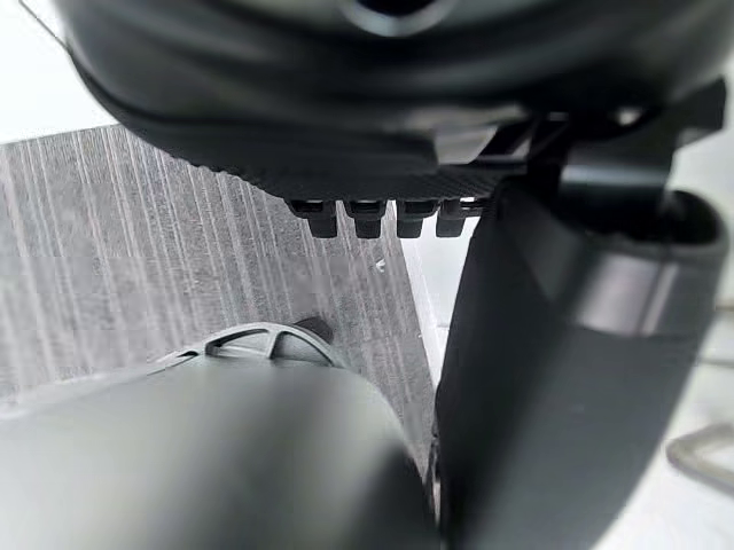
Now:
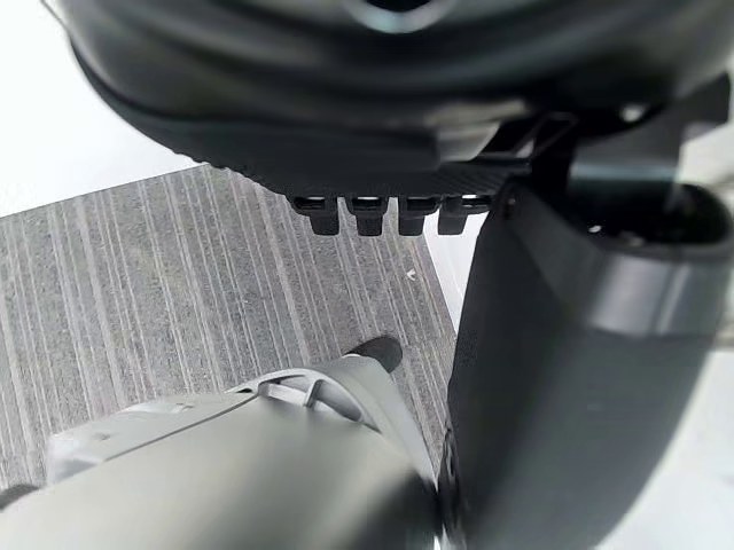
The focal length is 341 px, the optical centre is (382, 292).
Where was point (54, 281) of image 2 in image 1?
out of view
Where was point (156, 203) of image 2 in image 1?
[94, 159]
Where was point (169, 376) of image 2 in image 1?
[107, 357]
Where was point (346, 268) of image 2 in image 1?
[311, 253]
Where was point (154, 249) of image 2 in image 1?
[90, 213]
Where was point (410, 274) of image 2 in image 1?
[378, 265]
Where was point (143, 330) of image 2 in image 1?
[78, 305]
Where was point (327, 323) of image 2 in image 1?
[286, 312]
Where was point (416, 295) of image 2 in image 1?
[384, 287]
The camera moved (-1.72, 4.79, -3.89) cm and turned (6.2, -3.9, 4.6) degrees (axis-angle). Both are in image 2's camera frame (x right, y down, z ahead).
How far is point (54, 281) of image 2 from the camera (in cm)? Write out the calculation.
Same point in image 1: out of view, so can't triangulate
Depth ≈ 57.3 cm
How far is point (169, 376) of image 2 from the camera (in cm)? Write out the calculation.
Same point in image 1: (107, 357)
Lens distortion: small
Without the rotation = (107, 357) rotated by (-6.2, 3.9, -4.6) degrees = (143, 413)
Parallax in y = 413 - 376 = 37 px
Pixels from centre = 413 - 292 = 121 px
Depth = (focal length * move down - pixels from centre * move ahead) / parallax = (341 * 4.79 - 121 * (-3.89)) / 37 = (1633.39 - (-470.69)) / 37 = 2104.08 / 37 = 56.9 cm
